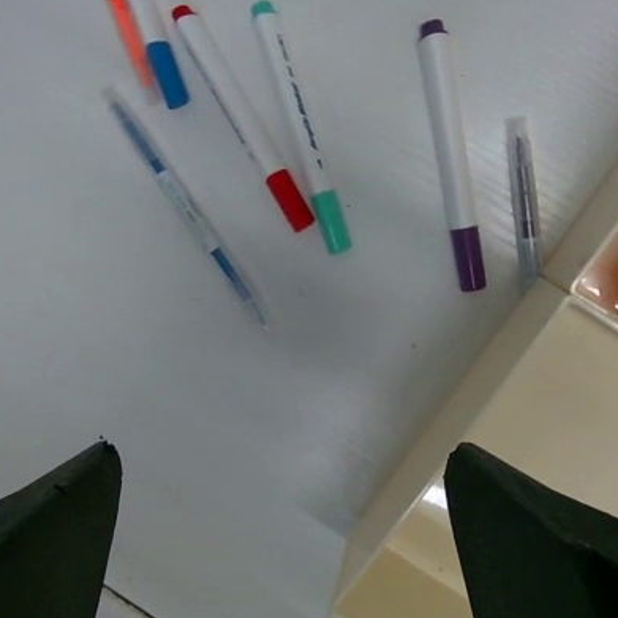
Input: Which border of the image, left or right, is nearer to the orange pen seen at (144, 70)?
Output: Left.
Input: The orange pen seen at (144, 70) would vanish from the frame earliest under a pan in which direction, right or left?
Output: Right.
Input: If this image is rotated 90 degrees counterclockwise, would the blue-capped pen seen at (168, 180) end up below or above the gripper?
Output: Below.
